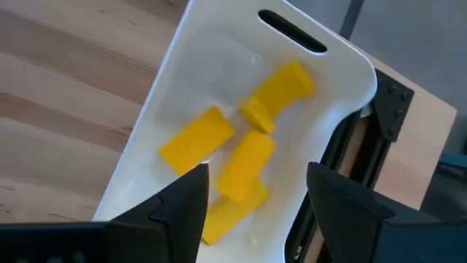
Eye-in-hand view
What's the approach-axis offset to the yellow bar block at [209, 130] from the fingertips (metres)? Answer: Estimated 0.097 metres.
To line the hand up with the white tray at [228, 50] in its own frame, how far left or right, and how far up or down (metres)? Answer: Shift 0.019 metres to the left and 0.050 metres up.
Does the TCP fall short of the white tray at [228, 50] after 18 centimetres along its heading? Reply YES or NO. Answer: NO
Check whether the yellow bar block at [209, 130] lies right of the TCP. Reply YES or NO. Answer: NO
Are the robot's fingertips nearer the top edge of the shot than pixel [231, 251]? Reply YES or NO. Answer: YES.
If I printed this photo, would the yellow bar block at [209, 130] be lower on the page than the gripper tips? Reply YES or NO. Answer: NO.
